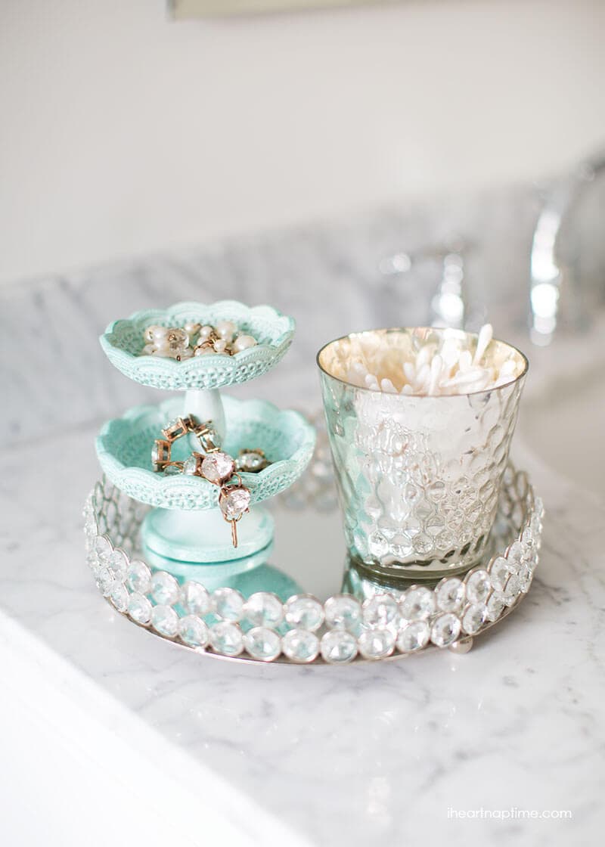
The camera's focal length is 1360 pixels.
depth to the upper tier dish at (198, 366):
0.523 m
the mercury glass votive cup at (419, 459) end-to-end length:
0.098 m
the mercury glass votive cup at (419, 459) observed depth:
0.522 m
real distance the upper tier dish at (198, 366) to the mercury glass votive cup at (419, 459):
0.092 m
